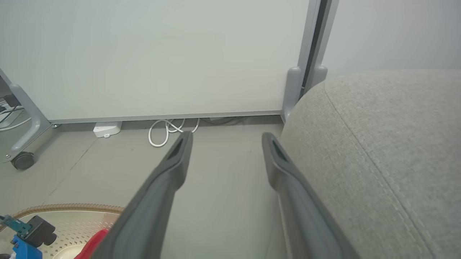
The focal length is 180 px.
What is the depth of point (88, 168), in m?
0.569
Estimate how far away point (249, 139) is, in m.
0.638
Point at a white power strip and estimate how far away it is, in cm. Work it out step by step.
Pixel: (106, 130)
Endpoints: (93, 130), (120, 129)
Apparent size = √((120 - 93)² + (130 - 129)²) = 27 px
Actual size ≈ 10.0 cm
Distance = focal length · actual size / apparent size = 180 · 10.0 / 27 = 66.7 cm
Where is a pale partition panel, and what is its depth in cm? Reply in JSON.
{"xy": [162, 54], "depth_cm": 50.2}
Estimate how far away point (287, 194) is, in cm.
7.0
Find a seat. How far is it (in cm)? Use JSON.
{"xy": [389, 144], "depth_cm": 14.6}
